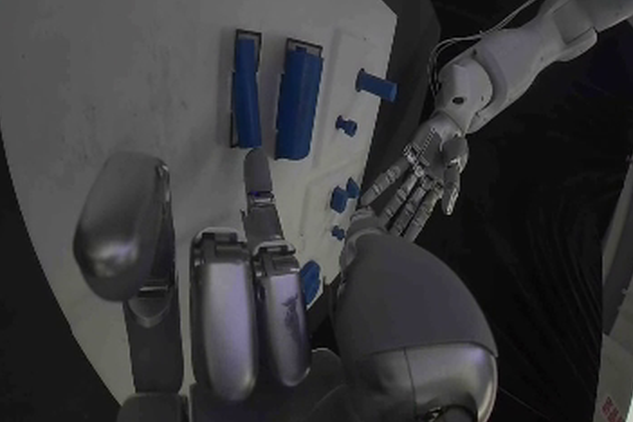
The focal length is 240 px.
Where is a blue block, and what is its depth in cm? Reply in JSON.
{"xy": [302, 73], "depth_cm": 15.7}
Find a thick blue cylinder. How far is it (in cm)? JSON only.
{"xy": [386, 91], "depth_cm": 24.5}
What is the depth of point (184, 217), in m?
0.153
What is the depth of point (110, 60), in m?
0.084
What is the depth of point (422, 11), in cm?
40.3
